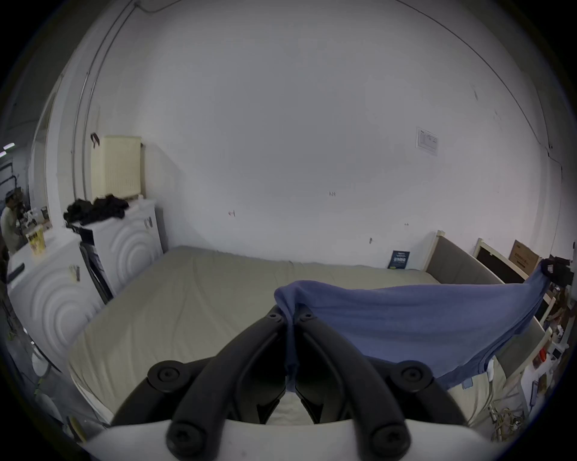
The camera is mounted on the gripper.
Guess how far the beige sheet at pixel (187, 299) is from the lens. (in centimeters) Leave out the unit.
67.3
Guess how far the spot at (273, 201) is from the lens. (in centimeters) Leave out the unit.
108.1
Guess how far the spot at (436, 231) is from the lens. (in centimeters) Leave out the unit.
106.9
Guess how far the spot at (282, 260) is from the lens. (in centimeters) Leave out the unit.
121.6
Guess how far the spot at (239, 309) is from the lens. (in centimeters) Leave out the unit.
68.4
